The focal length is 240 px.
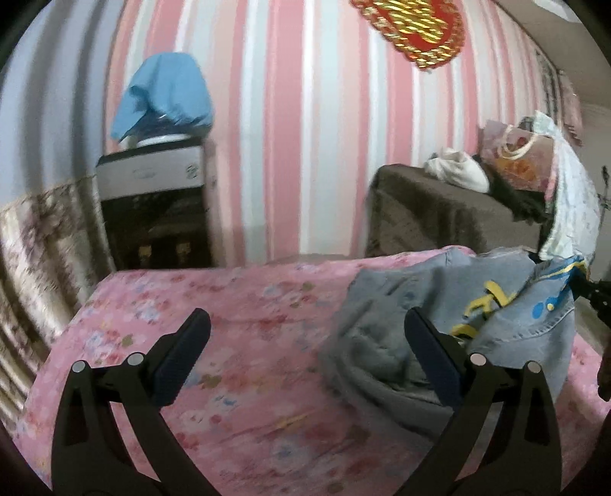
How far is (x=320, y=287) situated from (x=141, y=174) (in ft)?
1.765

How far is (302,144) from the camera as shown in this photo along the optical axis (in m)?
0.878

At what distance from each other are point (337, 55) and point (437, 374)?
1069mm

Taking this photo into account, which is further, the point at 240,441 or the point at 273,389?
the point at 273,389

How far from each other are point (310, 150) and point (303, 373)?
82.9 centimetres

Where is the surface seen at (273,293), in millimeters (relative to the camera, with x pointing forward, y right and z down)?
(419, -56, 90)

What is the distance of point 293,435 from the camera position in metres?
0.182

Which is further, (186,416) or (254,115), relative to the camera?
(254,115)

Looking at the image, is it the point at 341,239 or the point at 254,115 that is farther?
the point at 341,239

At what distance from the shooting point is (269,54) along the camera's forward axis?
2.266 ft

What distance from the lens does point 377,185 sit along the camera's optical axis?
97.3 centimetres

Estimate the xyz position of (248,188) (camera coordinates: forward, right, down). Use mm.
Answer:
(908, -225, -223)

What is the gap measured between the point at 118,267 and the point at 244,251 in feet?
1.792

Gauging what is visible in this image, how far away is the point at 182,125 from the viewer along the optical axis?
58.1cm

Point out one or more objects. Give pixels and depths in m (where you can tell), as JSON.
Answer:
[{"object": "pink bag", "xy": [515, 156]}, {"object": "dark cabinet", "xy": [152, 206], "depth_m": 0.547}, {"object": "pink floral bed cover", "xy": [228, 324], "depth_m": 0.340}, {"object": "light blue denim jacket", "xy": [438, 305]}, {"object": "brown covered bench", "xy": [438, 210], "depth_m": 0.634}, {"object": "blue cloth", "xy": [164, 95], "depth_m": 0.491}]

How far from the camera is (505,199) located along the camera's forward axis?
0.658 metres

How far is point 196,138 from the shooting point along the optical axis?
509 mm

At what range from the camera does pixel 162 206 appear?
558mm
